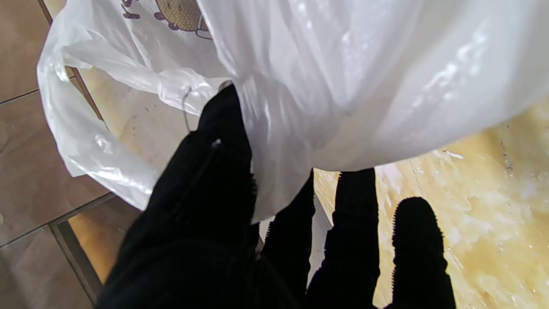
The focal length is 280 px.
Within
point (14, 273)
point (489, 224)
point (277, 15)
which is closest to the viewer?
point (277, 15)

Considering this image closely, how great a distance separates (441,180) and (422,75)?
0.625ft

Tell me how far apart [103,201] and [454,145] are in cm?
53.9

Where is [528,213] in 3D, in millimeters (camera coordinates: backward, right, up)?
(-184, 161, -37)

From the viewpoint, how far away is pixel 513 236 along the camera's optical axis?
20.2 cm

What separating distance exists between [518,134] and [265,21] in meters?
0.171

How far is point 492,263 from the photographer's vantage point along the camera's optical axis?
231 mm

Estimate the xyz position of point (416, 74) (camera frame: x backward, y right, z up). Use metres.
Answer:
(-0.082, 0.041, 0.023)

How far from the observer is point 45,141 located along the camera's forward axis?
0.463 meters

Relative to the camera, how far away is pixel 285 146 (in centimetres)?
8.7

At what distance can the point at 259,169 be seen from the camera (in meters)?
0.085

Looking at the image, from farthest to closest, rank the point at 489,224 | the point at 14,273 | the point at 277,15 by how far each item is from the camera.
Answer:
the point at 14,273, the point at 489,224, the point at 277,15

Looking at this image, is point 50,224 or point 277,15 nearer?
point 277,15

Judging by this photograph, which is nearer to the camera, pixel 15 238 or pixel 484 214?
pixel 484 214

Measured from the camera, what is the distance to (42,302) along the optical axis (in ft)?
1.404

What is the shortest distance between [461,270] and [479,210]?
0.087 meters

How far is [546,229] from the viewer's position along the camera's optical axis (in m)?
0.178

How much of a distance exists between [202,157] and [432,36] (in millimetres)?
71

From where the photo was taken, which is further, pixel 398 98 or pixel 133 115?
pixel 133 115

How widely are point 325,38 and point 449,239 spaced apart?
0.261 metres

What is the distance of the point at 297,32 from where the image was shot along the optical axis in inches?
3.11

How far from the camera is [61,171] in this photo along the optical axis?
1.524 ft

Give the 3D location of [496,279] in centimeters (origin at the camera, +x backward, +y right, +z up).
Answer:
(-23.5, 18.0, -10.2)
